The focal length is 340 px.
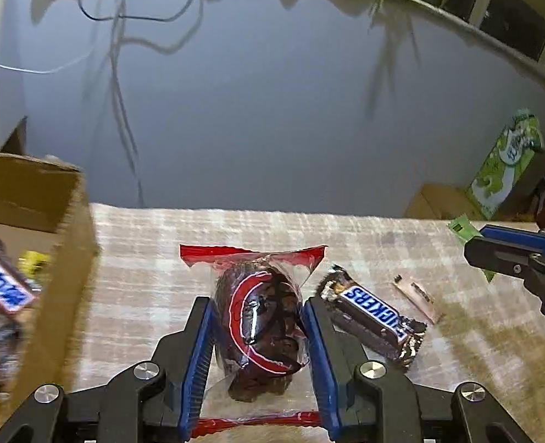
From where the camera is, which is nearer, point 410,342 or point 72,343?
point 72,343

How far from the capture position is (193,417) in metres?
0.070

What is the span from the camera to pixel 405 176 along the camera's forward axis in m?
0.819

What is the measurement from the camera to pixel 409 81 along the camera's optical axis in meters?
0.628

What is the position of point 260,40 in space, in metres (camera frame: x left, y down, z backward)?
(0.018, -0.314, -0.530)

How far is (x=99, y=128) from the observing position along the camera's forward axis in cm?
58.5

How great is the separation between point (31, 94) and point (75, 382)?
59.7cm

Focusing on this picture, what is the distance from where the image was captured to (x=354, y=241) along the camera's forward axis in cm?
27.7

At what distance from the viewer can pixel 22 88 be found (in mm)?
478

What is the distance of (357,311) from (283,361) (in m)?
0.131

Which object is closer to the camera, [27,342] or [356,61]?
[27,342]

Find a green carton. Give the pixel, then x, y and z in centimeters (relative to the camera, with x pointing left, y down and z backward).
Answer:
(508,162), at (-62.2, -15.2, -72.3)

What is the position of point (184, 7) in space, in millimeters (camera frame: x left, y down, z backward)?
(142, -352, -463)

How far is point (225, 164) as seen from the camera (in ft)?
2.306

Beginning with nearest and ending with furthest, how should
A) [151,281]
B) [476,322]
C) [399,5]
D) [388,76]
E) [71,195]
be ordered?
1. [71,195]
2. [151,281]
3. [476,322]
4. [399,5]
5. [388,76]

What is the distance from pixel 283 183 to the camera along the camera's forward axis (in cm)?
76.6

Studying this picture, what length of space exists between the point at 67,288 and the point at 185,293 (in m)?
0.077

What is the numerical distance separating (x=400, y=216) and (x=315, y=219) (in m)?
0.726
